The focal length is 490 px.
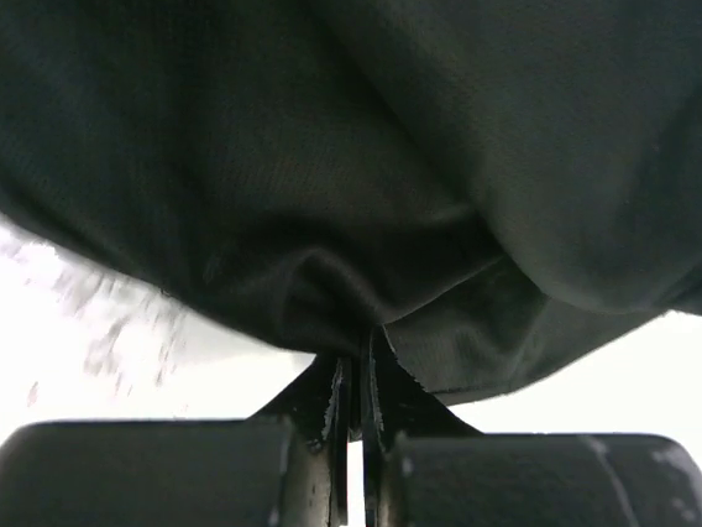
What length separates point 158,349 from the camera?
138 mm

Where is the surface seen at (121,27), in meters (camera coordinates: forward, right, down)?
(0.104, -0.048, -0.050)

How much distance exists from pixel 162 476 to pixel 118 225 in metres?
0.099

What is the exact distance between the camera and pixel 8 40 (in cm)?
9.8

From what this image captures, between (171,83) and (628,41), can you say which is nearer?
(171,83)

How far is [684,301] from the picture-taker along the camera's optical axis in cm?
17.7

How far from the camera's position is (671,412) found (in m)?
0.260

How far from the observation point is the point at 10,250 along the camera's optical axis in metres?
0.115

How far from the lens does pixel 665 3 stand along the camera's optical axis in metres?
0.133

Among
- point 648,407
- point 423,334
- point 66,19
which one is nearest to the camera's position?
point 66,19

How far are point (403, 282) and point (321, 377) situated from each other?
0.184 ft

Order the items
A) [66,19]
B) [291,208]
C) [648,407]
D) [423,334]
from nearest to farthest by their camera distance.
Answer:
[66,19]
[291,208]
[423,334]
[648,407]

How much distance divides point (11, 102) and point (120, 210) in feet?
0.098

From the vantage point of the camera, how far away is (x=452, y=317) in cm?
16.5

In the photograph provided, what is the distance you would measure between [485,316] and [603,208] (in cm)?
5.2

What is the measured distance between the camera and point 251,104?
0.383ft

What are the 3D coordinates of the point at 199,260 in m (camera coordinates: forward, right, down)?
(0.128, -0.040, -0.001)

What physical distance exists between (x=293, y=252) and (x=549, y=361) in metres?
0.125

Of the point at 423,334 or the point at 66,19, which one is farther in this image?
the point at 423,334

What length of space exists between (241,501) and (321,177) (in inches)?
4.12

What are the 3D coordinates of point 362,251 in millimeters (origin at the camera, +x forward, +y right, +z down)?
(141, 3, -3)

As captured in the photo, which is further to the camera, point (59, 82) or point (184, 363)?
point (184, 363)

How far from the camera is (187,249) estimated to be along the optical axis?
0.126m
